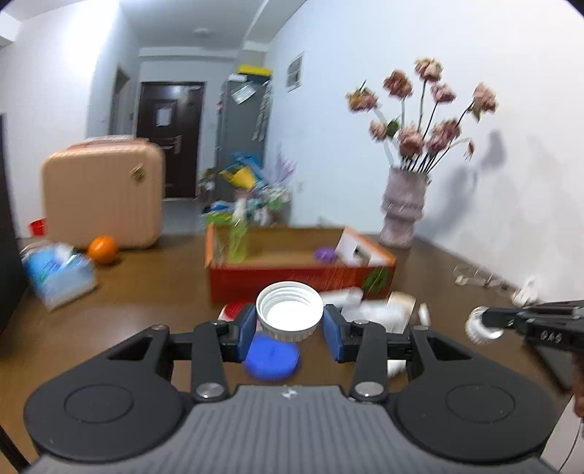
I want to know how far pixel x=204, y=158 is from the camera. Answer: 4.53 metres
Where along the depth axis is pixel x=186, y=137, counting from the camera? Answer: 4.29 metres
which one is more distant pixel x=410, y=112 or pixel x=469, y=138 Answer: pixel x=410, y=112
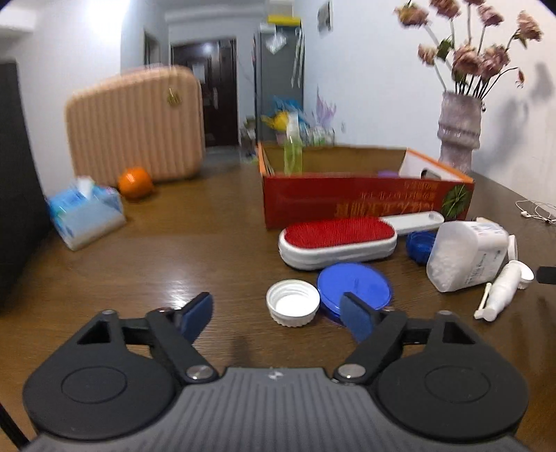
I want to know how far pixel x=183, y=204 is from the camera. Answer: 0.41 metres
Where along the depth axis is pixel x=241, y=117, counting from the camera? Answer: 4.42 metres
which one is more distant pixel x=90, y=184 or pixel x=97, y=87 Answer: pixel x=97, y=87
